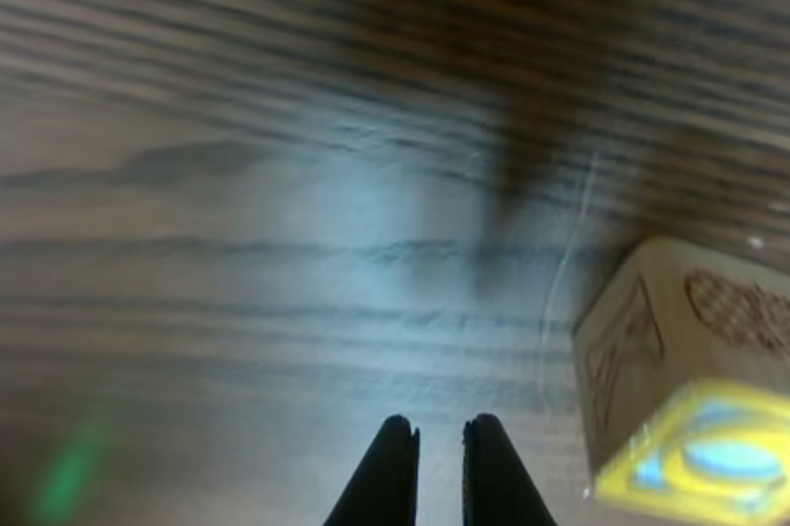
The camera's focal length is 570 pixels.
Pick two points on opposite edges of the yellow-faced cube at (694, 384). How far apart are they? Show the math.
Actual span ≈ 4.4 cm
Endpoints: (621, 271), (781, 520)
Span in pixels = sqrt((781 - 621)^2 + (520 - 271)^2) = 296 px
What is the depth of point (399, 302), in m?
0.108
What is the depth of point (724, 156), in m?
0.084
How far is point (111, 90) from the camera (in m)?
0.086
